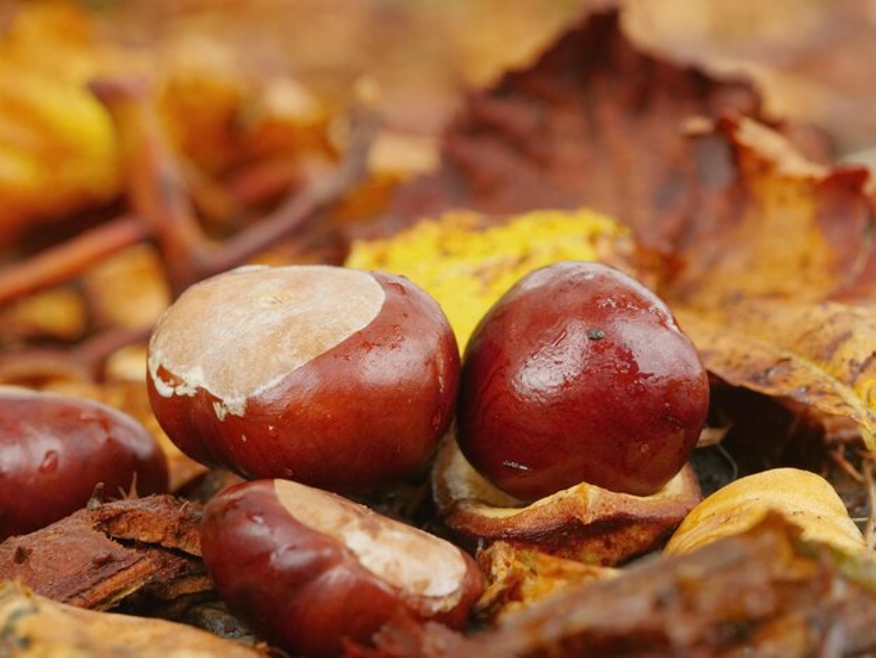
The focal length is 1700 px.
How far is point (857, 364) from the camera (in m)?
0.191
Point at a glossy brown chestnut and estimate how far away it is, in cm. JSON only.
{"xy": [307, 375], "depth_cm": 17.0}
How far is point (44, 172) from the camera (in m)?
0.329
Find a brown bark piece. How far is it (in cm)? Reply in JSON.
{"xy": [153, 522], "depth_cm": 17.2}
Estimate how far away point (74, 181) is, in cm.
33.2
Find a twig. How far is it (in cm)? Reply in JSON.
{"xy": [156, 179], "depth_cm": 28.8}
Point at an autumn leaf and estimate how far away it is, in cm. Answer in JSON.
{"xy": [581, 137], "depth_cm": 27.0}
